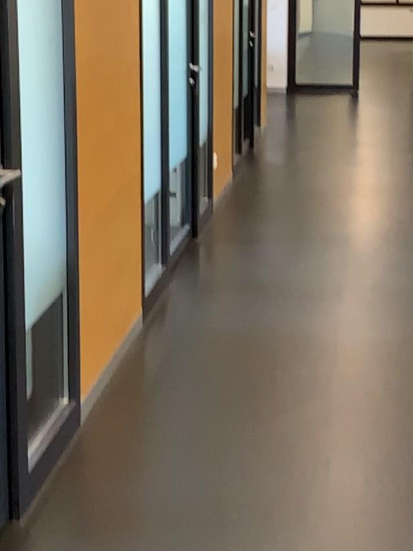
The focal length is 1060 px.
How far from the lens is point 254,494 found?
3327 millimetres

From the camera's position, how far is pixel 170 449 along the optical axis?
12.0 ft

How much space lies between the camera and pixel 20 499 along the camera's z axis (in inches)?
128

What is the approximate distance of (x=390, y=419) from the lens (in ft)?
12.5

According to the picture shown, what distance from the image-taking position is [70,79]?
12.0 feet

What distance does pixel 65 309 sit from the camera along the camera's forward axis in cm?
373

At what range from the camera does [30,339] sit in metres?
3.34
